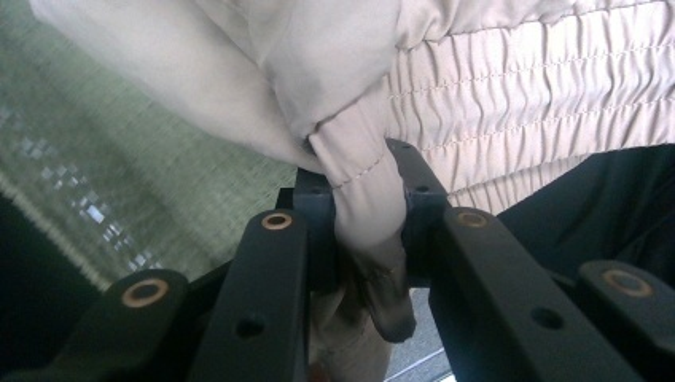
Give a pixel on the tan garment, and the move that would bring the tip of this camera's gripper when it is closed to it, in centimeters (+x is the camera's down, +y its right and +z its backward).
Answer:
[363, 198], offset (0.6, 0.1, 2.6)

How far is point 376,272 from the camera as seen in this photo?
0.088m

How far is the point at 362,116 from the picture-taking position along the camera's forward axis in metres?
0.083

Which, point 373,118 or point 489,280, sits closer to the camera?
point 489,280

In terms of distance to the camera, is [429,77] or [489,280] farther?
[429,77]

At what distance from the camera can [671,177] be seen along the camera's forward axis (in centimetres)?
36.5

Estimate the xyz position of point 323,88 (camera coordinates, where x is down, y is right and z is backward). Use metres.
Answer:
(-0.023, -0.003, -0.079)

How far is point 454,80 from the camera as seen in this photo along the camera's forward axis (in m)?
0.155

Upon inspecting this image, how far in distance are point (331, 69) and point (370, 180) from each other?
2.7 cm

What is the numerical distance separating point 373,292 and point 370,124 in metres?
0.043

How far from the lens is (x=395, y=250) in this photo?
0.087 metres

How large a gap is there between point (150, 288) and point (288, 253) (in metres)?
0.026

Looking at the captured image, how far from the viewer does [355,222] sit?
0.272 ft

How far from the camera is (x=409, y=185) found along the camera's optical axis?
88 mm

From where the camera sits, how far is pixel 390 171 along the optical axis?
0.278ft

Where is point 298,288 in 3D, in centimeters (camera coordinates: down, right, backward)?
(1.7, -0.7, -6.1)

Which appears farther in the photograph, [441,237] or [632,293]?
[441,237]

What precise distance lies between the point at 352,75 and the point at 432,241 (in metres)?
0.045

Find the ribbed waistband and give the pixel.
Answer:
(524, 96)
